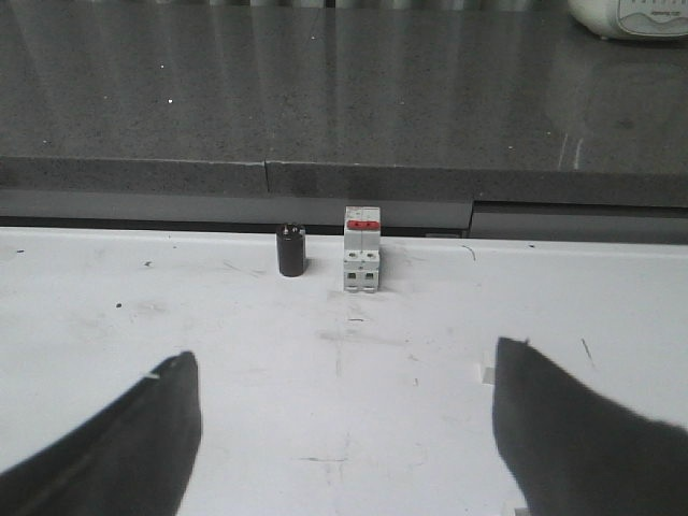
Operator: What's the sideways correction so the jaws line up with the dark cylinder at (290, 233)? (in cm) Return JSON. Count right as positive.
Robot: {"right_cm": -5.6}
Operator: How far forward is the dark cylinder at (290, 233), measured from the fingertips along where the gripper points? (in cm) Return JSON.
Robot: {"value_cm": 40.5}
